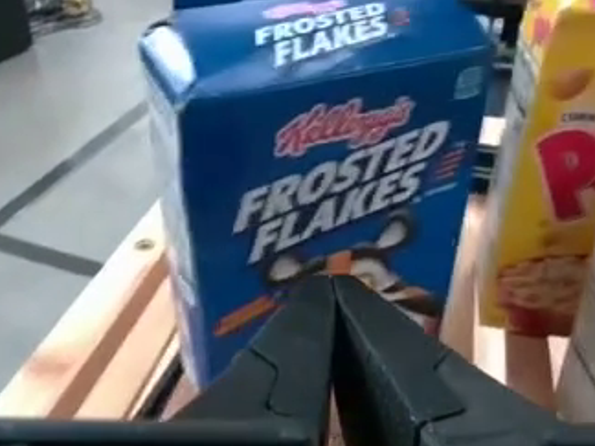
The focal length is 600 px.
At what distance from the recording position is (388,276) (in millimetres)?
155

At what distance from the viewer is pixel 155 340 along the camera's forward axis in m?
0.219

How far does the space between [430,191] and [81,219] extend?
199.0 cm

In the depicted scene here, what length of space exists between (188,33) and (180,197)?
0.110 ft

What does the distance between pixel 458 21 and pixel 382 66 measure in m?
0.023

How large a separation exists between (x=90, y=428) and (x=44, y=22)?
4045 millimetres

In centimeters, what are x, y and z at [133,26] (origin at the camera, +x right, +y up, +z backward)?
(-101.4, 121.1, -358.2)

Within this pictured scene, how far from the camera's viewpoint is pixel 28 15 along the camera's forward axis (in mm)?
3200

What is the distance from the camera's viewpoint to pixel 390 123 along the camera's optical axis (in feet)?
0.425

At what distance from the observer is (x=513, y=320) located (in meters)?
0.224

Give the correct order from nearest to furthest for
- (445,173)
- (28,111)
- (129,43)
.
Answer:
1. (445,173)
2. (28,111)
3. (129,43)

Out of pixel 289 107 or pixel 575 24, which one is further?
pixel 575 24

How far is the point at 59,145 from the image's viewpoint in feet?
7.863

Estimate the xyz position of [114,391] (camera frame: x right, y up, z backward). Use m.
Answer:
(-0.062, -0.057, -0.200)

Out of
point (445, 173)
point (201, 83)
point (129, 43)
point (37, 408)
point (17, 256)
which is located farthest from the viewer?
point (129, 43)

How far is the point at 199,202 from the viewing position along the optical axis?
0.400 feet

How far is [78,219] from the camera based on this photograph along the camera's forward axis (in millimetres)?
1983

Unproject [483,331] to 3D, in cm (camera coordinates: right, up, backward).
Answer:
(7.0, -4.0, -22.7)

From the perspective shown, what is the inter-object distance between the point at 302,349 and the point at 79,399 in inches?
5.91

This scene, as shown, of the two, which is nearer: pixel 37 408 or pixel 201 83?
pixel 201 83

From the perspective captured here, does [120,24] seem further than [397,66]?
Yes

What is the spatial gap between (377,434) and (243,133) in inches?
2.56

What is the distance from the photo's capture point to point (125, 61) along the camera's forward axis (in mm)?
3124
